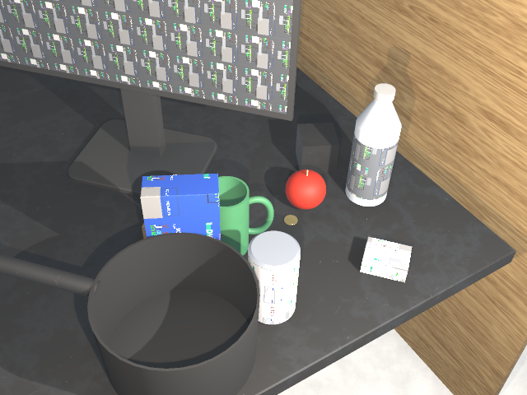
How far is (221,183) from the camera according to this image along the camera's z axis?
0.895 metres

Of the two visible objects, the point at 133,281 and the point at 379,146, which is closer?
the point at 133,281

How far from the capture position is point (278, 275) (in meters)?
0.765

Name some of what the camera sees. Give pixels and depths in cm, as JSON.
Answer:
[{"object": "pot", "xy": [167, 313], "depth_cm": 84.6}, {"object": "can", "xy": [275, 274], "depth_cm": 76.3}]

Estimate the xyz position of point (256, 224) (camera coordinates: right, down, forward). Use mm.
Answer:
(-11, 42, 976)

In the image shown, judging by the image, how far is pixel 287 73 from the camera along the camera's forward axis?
0.873 m

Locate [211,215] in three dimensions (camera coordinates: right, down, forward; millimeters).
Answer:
(-66, 22, 787)

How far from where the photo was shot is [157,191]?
30.05 inches

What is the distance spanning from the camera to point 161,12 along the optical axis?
0.864 meters

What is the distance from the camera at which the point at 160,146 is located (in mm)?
1058

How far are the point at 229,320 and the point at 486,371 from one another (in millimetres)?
831

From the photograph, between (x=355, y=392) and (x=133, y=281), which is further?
(x=355, y=392)

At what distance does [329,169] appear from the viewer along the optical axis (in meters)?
1.061

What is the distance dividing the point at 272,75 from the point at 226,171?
0.236 metres

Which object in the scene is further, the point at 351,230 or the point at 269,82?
the point at 351,230

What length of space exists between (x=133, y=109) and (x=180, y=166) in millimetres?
122

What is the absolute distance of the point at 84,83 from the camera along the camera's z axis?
1.245m

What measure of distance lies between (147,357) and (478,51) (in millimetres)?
766
